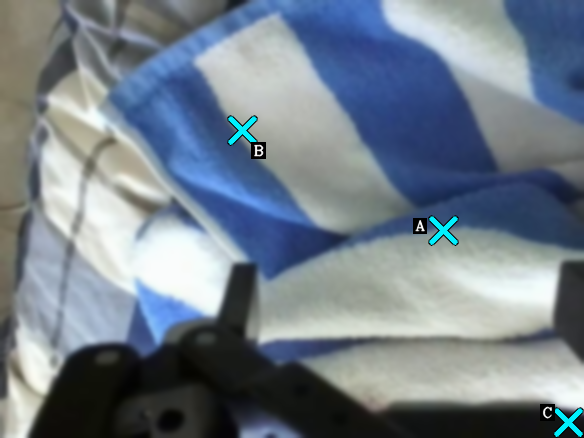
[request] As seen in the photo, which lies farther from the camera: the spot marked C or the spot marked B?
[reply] the spot marked B
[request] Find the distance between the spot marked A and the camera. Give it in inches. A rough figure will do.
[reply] 11 inches
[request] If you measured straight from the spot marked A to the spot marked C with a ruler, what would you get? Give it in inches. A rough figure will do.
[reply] 8 inches
